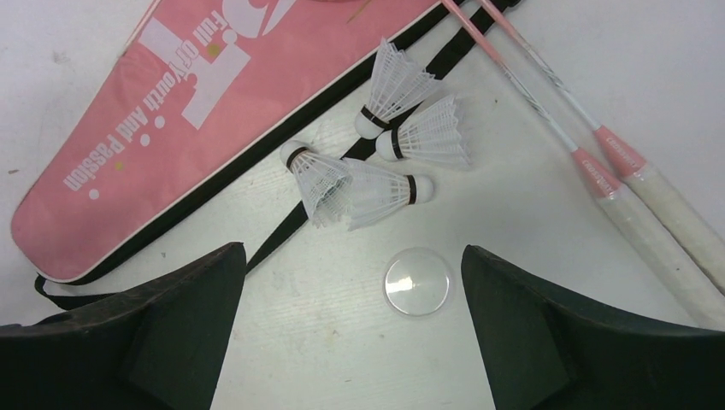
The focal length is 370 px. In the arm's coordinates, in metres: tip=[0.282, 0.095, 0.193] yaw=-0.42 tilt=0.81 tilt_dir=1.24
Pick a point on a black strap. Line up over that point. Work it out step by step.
Black strap: at (459, 46)
Spot straight below the gripper: (373, 214)
Error right in the image ≈ 0.073 m
Error up in the image ≈ 0.144 m
Image right, in the arm's axes = (cos(yaw), sin(yaw)) = (cos(-0.42), sin(-0.42)) = (0.913, -0.408)
Image up, in the arm's axes = (-sin(yaw), cos(yaw)) = (0.408, 0.913)
Move = error right × image right + error up × image up = 0.073 × (0.913, -0.408) + 0.144 × (0.408, 0.913) = (0.125, 0.102) m
Goal = tip + move = (0.282, 0.095) + (0.125, 0.102) = (0.407, 0.197) m
Distance to move = √(0.125² + 0.102²) = 0.161 m
Lined up to begin with (within 0.02 m)? 0.161 ≥ 0.02, so no
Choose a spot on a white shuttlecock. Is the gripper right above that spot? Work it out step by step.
White shuttlecock: at (403, 84)
Spot straight below the gripper: (373, 214)
Error right in the image ≈ 0.024 m
Error up in the image ≈ 0.101 m
Image right, in the arm's axes = (cos(yaw), sin(yaw)) = (cos(-0.42), sin(-0.42)) = (0.913, -0.408)
Image up, in the arm's axes = (-sin(yaw), cos(yaw)) = (0.408, 0.913)
Move = error right × image right + error up × image up = 0.024 × (0.913, -0.408) + 0.101 × (0.408, 0.913) = (0.063, 0.082) m
Goal = tip + move = (0.282, 0.095) + (0.063, 0.082) = (0.345, 0.177) m
Distance to move = √(0.063² + 0.082²) = 0.103 m
Lined up (within 0.02 m)? 0.103 ≥ 0.02, so no
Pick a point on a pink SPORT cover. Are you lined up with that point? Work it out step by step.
Pink SPORT cover: at (227, 61)
Spot straight below the gripper: (373, 214)
Error right in the image ≈ -0.131 m
Error up in the image ≈ 0.134 m
Image right, in the arm's axes = (cos(yaw), sin(yaw)) = (cos(-0.42), sin(-0.42)) = (0.913, -0.408)
Image up, in the arm's axes = (-sin(yaw), cos(yaw)) = (0.408, 0.913)
Move = error right × image right + error up × image up = -0.131 × (0.913, -0.408) + 0.134 × (0.408, 0.913) = (-0.065, 0.176) m
Goal = tip + move = (0.282, 0.095) + (-0.065, 0.176) = (0.217, 0.271) m
Distance to move = √((-0.065)² + 0.176²) = 0.188 m
Lined up (within 0.02 m)? 0.188 ≥ 0.02, so no
